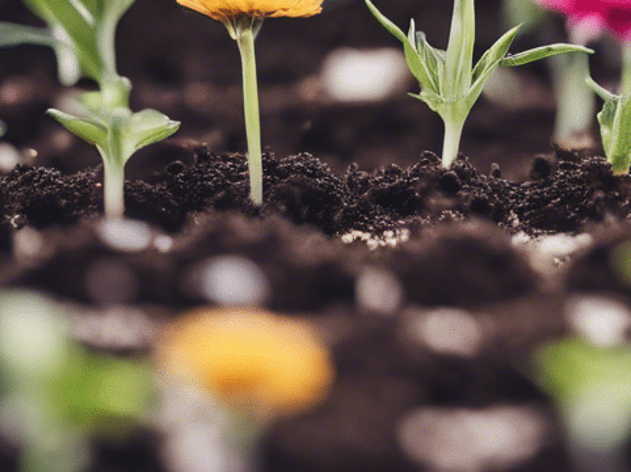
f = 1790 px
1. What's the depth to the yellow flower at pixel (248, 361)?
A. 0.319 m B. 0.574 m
B. 0.574 m
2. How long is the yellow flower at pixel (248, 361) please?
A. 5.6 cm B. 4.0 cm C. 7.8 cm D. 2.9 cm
A. 5.6 cm
